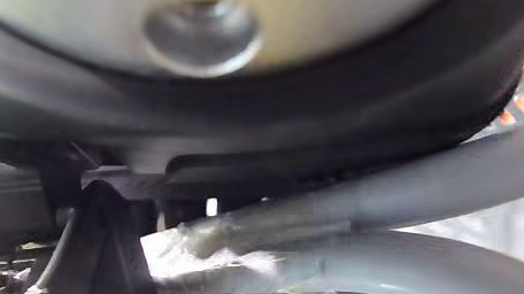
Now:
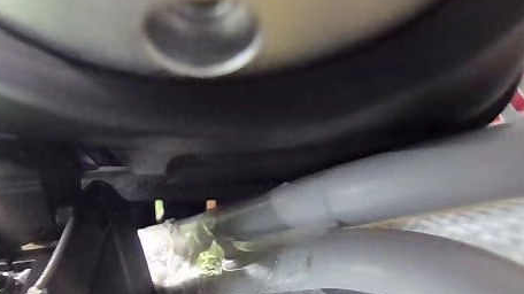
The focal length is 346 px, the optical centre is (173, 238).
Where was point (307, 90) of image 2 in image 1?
on the gripper
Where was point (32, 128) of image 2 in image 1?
on the gripper
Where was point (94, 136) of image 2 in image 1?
on the gripper
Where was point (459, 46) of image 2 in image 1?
on the gripper
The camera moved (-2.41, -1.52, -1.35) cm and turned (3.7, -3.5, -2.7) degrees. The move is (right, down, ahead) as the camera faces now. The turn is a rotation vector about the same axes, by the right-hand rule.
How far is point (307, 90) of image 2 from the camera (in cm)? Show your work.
Same point in image 1: it moves with the camera, so can't triangulate
Estimated depth ~ 5.0 cm
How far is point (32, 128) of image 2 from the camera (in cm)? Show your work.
Same point in image 1: it moves with the camera, so can't triangulate
Estimated depth ~ 5.4 cm
